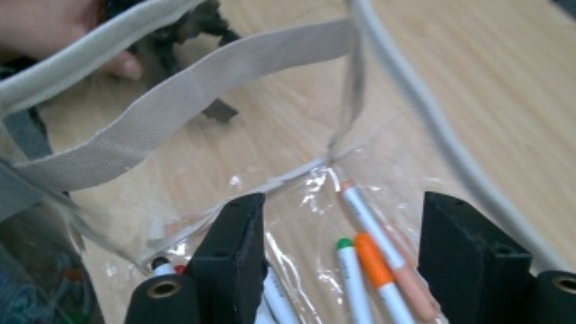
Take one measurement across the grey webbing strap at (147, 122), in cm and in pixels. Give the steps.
Physical span ≈ 16.7 cm
Edge pixels: (35, 183), (343, 18)
Apparent span = sqrt((343 - 35)^2 + (183 - 18)^2) = 349 px
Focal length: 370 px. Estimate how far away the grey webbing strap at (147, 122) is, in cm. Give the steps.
Depth = focal length * physical span / apparent span = 370 * 16.7 / 349 = 17.7 cm
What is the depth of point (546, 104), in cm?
38.9
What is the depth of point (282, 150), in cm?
35.5
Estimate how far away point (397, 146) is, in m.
0.361
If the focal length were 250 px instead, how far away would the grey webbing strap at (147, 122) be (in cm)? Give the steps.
Depth = focal length * physical span / apparent span = 250 * 16.7 / 349 = 12.0 cm
